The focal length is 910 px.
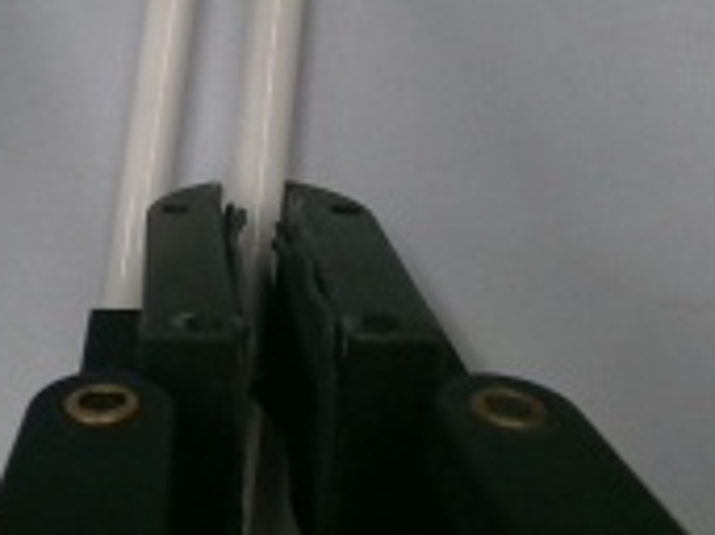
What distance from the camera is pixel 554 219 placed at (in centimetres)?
12.1

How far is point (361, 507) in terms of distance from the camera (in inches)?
2.80

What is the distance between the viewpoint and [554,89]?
4.98 inches

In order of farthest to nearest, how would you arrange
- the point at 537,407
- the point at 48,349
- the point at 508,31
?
the point at 508,31 → the point at 48,349 → the point at 537,407

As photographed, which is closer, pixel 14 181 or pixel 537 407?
pixel 537 407

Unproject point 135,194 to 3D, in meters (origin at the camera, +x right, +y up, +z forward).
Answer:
(-0.029, 0.009, 0.115)

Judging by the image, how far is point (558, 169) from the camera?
0.12 metres

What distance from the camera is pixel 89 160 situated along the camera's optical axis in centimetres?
11.6

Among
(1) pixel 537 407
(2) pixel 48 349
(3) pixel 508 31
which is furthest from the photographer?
(3) pixel 508 31

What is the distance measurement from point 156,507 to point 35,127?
78mm

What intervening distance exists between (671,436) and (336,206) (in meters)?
0.05

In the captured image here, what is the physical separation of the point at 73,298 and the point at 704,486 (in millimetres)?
75

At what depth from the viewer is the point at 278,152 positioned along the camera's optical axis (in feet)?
0.39

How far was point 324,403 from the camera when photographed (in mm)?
72

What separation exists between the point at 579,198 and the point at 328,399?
62 mm

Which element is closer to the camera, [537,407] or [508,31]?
[537,407]

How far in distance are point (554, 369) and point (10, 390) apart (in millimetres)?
65

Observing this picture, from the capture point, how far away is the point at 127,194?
11.5 centimetres

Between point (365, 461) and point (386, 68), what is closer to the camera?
point (365, 461)

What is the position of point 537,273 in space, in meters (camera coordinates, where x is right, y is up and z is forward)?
(0.021, 0.000, 0.119)

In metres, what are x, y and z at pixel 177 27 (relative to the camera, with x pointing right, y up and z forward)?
(-0.025, 0.034, 0.123)

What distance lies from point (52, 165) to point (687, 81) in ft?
0.28

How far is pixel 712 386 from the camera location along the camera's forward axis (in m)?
0.12
